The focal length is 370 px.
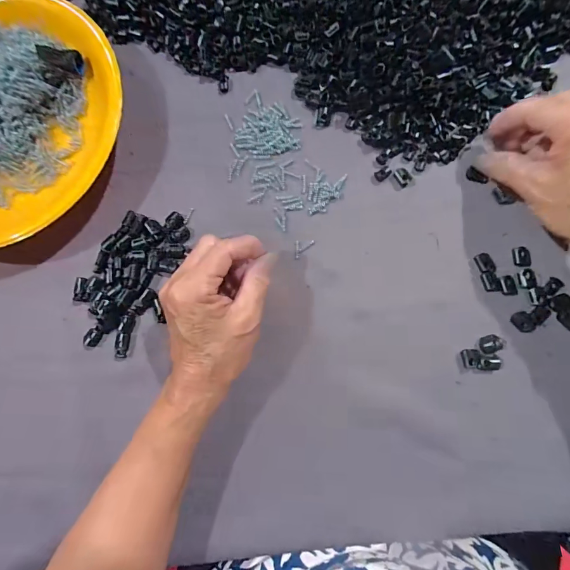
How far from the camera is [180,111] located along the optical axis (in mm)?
352

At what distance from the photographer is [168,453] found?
0.840ft

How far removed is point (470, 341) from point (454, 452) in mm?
84

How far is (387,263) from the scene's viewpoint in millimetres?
307

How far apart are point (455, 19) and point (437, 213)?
165mm

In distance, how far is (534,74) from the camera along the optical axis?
0.32 metres

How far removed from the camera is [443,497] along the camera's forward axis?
0.26 meters

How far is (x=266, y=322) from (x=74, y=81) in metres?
0.29

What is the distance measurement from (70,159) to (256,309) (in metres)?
0.24

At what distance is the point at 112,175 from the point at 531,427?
0.41 metres

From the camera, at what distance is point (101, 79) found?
0.34 metres

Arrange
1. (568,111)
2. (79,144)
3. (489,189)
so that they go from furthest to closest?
(79,144), (489,189), (568,111)

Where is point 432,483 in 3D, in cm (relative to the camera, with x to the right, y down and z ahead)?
(10.6, 14.3, 26.4)

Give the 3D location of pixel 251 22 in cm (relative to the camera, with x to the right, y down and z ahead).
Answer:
(-3.2, -24.5, 34.1)

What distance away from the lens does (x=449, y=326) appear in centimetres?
29.3

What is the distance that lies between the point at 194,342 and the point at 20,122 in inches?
11.12

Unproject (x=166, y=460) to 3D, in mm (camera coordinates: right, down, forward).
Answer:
(-82, 123, 255)

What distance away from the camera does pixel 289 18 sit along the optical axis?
1.103 feet

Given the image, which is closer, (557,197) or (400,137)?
(557,197)

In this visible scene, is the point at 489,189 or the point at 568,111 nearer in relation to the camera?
the point at 568,111

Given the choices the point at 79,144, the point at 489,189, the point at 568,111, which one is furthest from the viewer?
the point at 79,144

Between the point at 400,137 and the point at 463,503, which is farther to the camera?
the point at 400,137

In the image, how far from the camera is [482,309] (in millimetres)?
294
